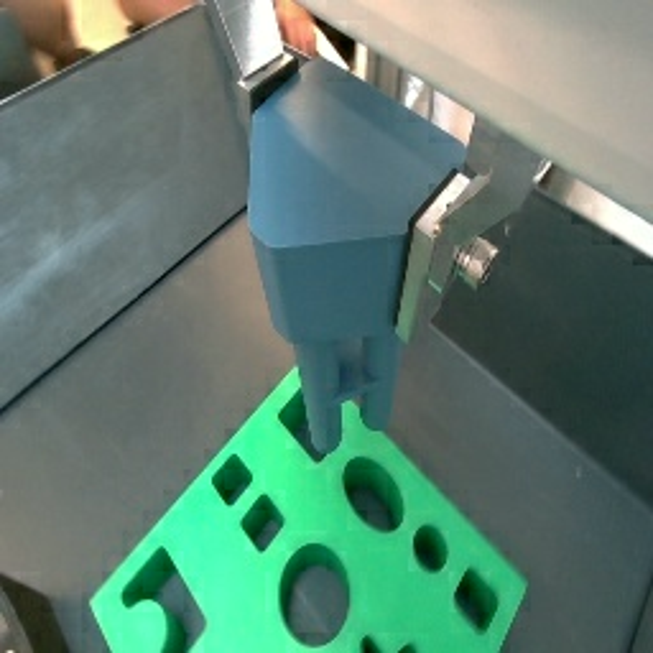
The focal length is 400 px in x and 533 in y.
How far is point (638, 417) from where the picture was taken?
0.331 meters

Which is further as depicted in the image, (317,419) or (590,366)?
(590,366)

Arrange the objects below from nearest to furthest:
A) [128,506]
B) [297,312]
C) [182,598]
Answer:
[297,312], [182,598], [128,506]

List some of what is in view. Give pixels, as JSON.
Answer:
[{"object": "bar", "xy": [340, 409]}]

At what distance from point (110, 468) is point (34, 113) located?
11.37 inches

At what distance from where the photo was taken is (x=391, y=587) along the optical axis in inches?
11.45

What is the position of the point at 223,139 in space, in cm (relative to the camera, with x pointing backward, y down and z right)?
(-55.2, -19.6, -13.4)

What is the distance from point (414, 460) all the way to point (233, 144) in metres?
0.402

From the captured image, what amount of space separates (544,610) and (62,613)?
15.82 inches

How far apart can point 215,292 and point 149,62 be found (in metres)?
0.225

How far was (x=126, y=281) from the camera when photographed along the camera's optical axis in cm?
48.6

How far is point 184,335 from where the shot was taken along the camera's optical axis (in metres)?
0.467

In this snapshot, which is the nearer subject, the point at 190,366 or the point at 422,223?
the point at 422,223

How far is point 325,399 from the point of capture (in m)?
0.189

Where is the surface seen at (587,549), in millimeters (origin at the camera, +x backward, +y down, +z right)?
(-344, 147, 235)

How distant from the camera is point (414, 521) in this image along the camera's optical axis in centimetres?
31.2

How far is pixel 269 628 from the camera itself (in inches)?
11.05

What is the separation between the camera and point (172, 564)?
1.080 ft
